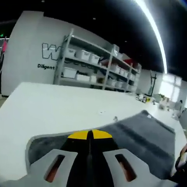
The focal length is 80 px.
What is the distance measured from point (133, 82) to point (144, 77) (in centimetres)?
141.9

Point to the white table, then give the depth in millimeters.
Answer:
(51,113), 296 millimeters

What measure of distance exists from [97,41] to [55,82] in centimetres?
227.8

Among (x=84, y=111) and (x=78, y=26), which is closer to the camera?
(x=84, y=111)

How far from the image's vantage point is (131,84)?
4693 mm

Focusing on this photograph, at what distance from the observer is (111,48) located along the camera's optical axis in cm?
252.9

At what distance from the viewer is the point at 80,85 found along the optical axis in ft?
9.650

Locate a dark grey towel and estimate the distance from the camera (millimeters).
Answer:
(137, 134), 281 millimeters

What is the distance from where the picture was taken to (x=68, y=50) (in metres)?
1.856

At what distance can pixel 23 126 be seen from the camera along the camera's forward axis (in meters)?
0.164

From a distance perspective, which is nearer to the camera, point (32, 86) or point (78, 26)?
point (32, 86)

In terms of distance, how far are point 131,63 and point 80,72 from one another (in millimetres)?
2435

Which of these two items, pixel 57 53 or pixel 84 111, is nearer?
pixel 84 111

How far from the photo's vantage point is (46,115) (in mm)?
270

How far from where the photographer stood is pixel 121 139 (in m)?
0.241

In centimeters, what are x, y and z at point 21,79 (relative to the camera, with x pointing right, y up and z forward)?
(-199.6, 38.9, 163.2)

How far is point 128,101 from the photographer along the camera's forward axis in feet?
2.870

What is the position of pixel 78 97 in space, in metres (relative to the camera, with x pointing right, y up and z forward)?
(-0.104, -0.032, 0.584)

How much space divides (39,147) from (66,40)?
256.4 centimetres
